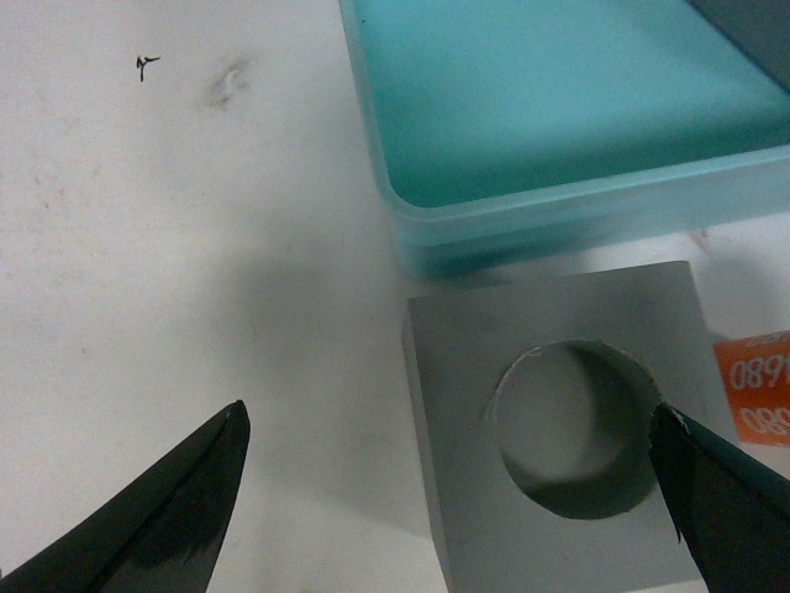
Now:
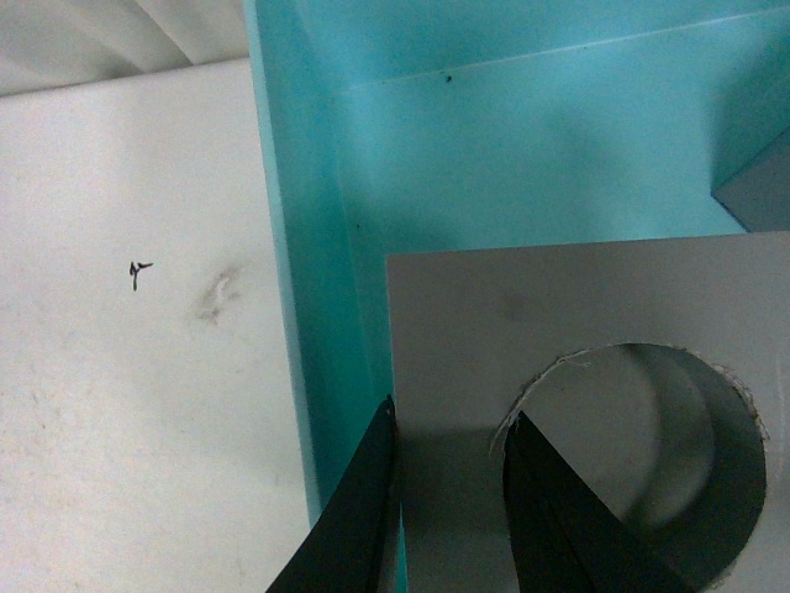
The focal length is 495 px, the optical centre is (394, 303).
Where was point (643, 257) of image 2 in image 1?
moved
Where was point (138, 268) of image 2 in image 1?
[145, 62]
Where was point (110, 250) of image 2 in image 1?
[115, 45]
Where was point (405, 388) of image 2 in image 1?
moved
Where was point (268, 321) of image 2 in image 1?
[278, 107]
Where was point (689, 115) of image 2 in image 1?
out of view
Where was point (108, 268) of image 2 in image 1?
[113, 62]
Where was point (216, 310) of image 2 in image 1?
[226, 98]
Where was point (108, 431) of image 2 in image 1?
[115, 209]
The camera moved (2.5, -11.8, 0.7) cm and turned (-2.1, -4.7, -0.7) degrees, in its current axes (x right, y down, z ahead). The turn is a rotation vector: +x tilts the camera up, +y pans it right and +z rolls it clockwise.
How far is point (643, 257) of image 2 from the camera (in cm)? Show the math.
In image 1: it moved, so can't triangulate
Depth ≈ 9.3 cm
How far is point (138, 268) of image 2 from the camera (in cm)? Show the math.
In image 1: (145, 62)
Lens distortion: small
With the camera's turn undone = (145, 62) rotated by (2.1, 4.7, 0.7) degrees = (193, 46)
Disparity in y = 46 − 268 = -222 px
Pixels from centre = 46 − 303 = -257 px
Depth = (focal length × move down − pixels from centre × move ahead) / disparity = (495 × (-11.8) − (-257) × 0.7) / (-222) = (-5841 − (-179.9)) / (-222) = -5661.1 / (-222) = 25.5 cm
